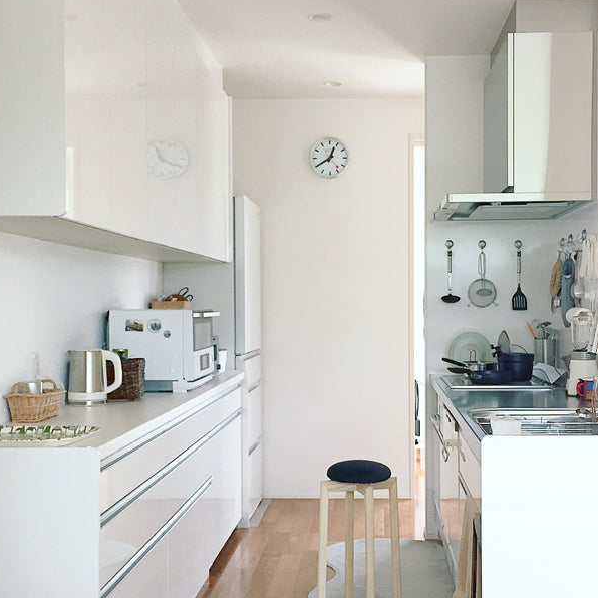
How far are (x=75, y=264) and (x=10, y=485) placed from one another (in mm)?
1386

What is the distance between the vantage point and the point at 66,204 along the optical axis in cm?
227

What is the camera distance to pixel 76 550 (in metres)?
2.15

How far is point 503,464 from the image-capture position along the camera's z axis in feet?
6.02

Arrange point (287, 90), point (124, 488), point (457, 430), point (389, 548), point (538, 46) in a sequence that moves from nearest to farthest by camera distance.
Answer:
1. point (124, 488)
2. point (457, 430)
3. point (538, 46)
4. point (389, 548)
5. point (287, 90)

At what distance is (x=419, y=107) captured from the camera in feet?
17.7

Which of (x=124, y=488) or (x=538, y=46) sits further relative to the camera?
(x=538, y=46)

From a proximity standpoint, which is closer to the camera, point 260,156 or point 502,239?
point 502,239

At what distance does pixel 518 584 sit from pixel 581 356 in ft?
5.46

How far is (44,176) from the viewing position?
226cm

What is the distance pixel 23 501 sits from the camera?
2154mm

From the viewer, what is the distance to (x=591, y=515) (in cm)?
180

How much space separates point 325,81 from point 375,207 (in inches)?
34.5

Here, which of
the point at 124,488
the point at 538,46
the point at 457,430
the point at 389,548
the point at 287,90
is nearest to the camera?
the point at 124,488

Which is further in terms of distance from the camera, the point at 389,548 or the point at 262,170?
the point at 262,170

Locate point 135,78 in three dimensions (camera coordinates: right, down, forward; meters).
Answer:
(-0.58, -0.78, 3.02)

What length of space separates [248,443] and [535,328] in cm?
173

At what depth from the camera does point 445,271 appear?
4.47m

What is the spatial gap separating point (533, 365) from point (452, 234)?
0.86m

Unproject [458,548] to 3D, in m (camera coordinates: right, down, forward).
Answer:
(0.55, 0.86, 2.87)

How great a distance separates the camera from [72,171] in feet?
7.62

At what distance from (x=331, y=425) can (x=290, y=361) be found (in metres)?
0.50

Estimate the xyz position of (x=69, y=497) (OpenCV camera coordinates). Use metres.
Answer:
(-0.59, 0.51, 2.15)
